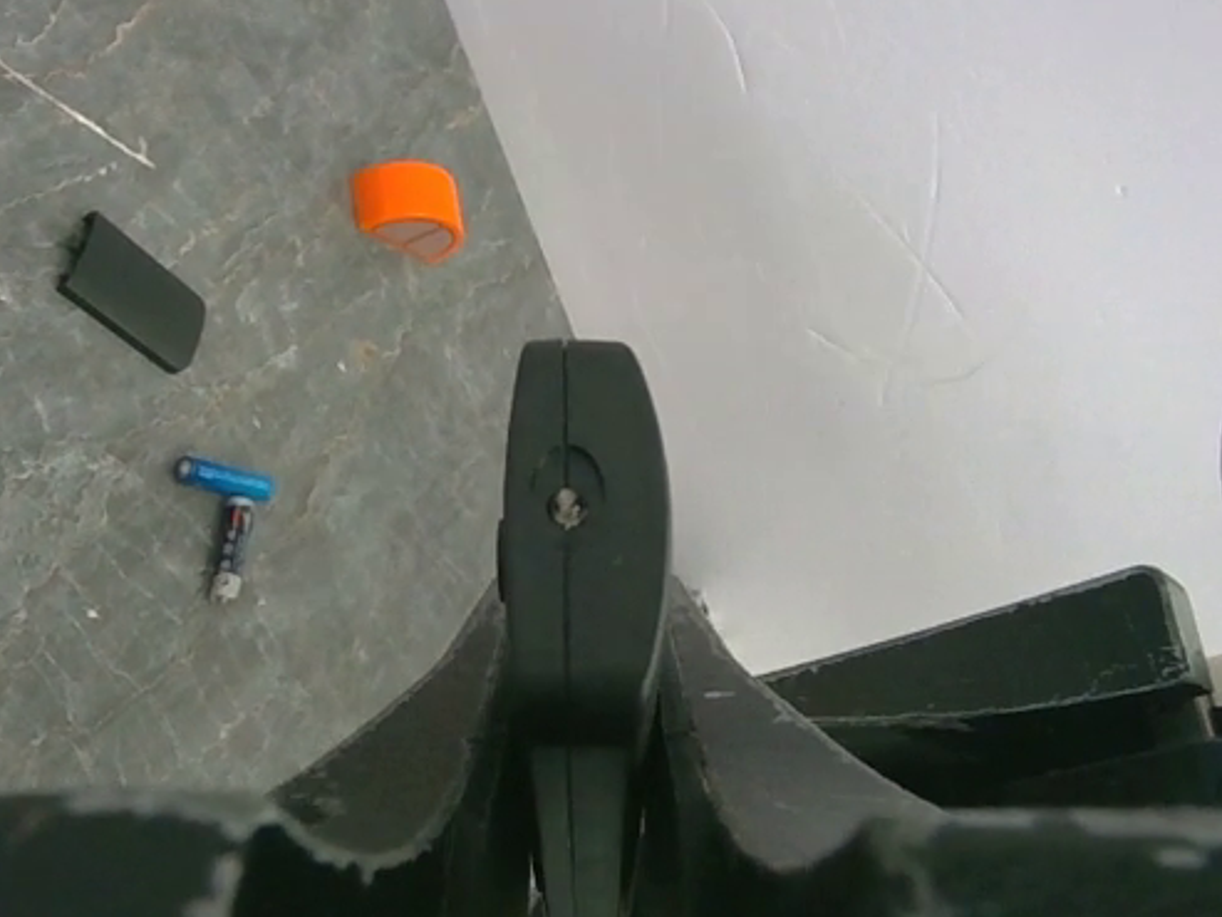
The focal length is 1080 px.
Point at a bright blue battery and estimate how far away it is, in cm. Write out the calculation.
Location: (197, 472)
Endpoints: (174, 467), (273, 492)
Apparent size = sqrt((273 - 174)^2 + (492 - 467)^2) = 102 px
Actual size: about 4.0 cm
Depth = focal length * actual size / apparent size = 1080 * 4.0 / 102 = 42.4 cm
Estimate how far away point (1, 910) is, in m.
0.03
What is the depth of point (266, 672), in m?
0.41
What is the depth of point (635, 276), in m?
0.77
